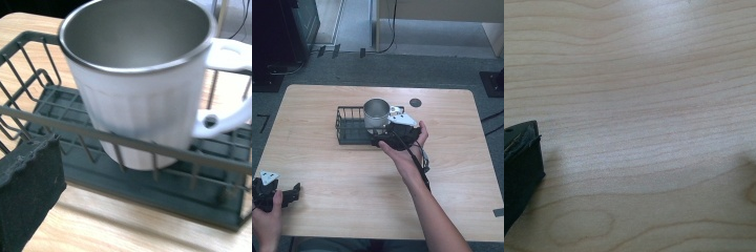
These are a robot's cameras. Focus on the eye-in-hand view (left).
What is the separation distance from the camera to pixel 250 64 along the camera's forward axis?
115 mm

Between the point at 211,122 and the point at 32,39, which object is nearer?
the point at 211,122

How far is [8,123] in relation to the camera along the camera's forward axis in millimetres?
305

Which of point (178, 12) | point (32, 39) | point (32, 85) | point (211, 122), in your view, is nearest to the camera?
point (178, 12)

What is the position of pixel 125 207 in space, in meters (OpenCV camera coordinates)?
(0.000, 0.076, 0.214)

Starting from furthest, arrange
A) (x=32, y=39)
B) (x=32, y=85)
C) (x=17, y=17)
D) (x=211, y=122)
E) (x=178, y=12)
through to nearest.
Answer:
(x=17, y=17), (x=32, y=85), (x=32, y=39), (x=211, y=122), (x=178, y=12)

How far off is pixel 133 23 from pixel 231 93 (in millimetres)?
184

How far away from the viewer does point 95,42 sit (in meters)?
0.158

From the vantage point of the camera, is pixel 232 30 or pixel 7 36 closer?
pixel 7 36

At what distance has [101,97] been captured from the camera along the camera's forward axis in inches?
4.74

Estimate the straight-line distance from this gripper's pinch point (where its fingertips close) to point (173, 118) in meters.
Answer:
0.021

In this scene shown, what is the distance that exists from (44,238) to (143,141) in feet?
0.464

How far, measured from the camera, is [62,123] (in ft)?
0.493

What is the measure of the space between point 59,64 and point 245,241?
1.125 ft

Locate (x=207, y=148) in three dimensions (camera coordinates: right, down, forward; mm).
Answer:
(75, 21, 202)

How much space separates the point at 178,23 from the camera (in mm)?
149

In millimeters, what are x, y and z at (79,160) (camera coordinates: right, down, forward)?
(-44, 34, 230)

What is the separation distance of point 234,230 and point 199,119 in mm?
100

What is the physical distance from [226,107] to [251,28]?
1875mm

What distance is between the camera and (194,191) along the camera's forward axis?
193mm

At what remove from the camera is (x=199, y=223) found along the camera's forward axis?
194 millimetres

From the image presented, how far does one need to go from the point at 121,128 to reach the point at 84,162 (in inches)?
4.17

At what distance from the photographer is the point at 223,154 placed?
0.198 meters

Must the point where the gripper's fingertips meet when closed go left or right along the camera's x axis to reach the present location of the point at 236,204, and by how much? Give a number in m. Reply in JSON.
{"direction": "right", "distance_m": 0.070}

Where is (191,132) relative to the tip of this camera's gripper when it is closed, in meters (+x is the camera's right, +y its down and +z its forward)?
(0.023, -0.002, 0.046)

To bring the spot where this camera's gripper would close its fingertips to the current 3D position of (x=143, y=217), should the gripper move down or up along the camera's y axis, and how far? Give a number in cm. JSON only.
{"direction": "down", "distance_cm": 7.7}

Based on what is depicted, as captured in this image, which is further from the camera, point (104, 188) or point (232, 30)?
point (232, 30)
